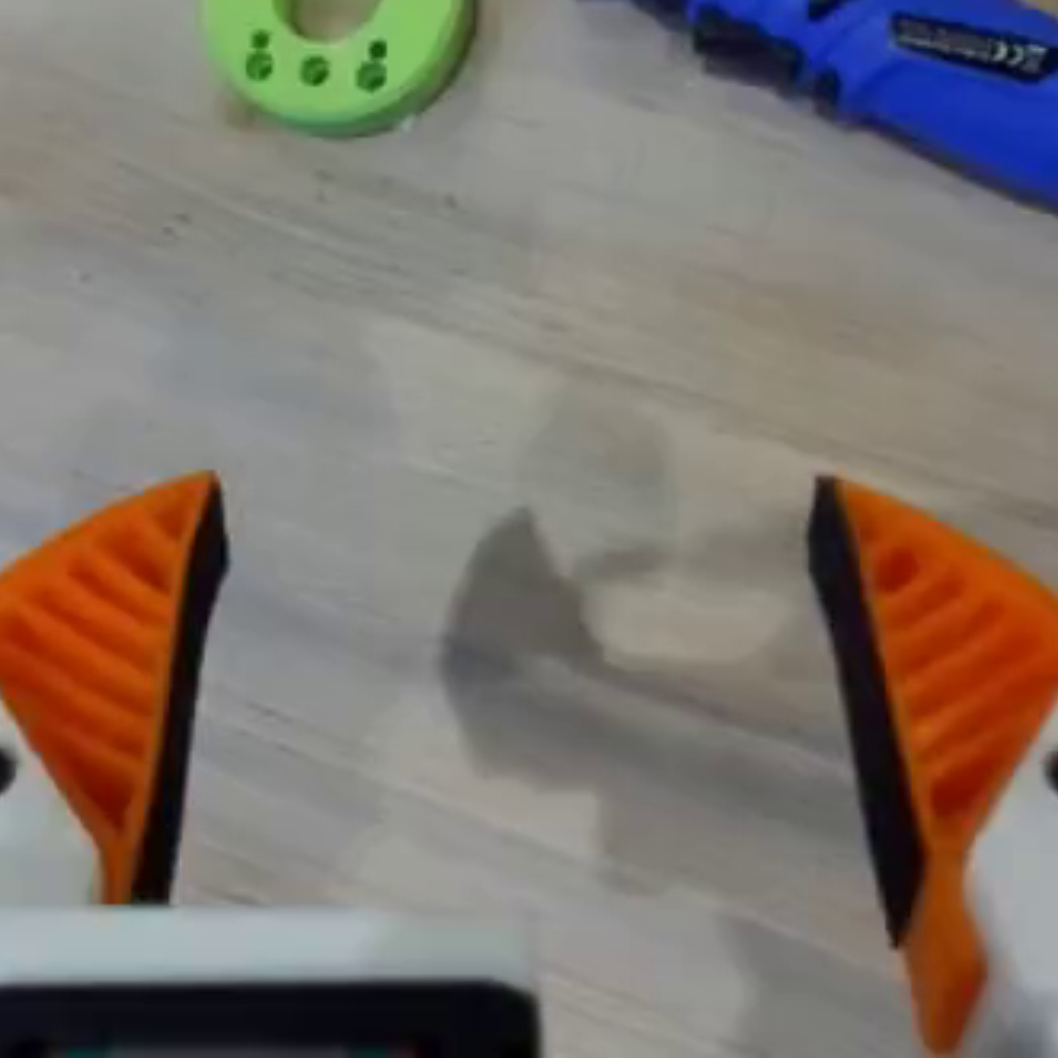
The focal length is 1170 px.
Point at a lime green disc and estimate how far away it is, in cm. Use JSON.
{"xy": [343, 87], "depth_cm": 37.6}
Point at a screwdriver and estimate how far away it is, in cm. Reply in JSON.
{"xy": [839, 14], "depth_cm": 33.7}
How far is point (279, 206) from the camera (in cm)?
39.9
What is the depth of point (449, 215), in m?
0.390
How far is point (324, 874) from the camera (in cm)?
38.5
